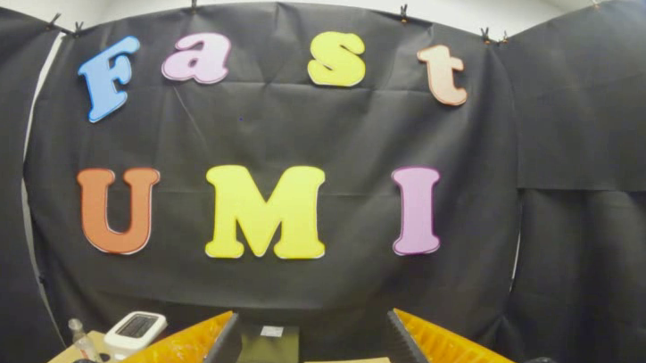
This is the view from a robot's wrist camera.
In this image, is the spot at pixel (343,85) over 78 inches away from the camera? no
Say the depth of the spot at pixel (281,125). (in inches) 33.7
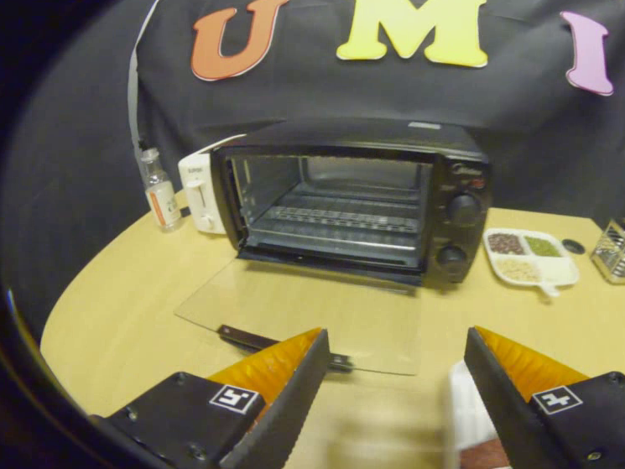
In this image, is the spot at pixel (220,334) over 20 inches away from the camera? no
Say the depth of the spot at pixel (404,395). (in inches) 8.0
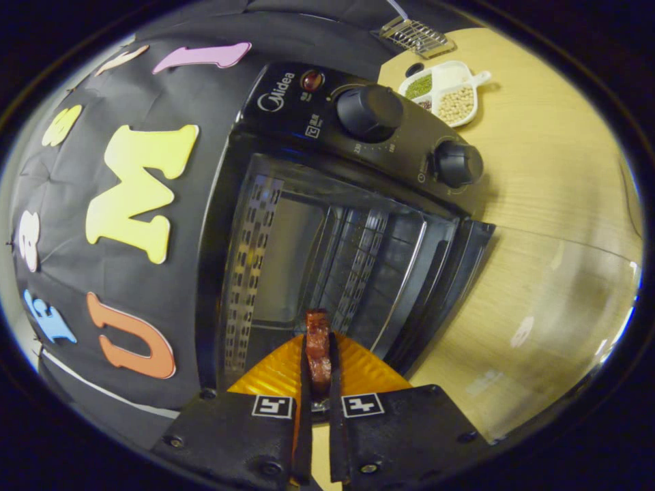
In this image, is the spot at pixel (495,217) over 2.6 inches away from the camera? yes
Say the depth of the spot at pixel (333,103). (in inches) 3.4
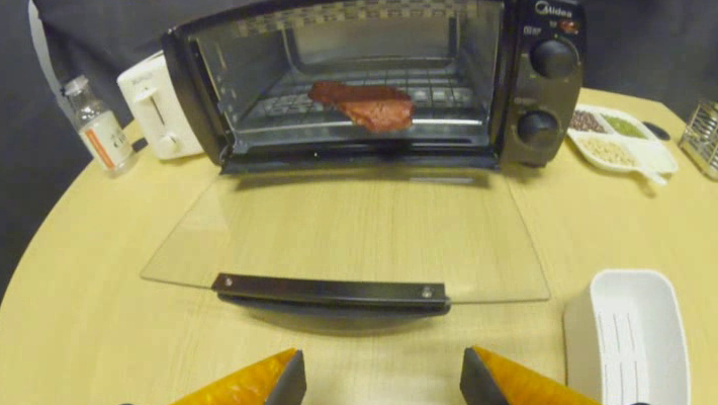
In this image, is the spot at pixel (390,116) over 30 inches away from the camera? no
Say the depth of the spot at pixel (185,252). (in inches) 10.5
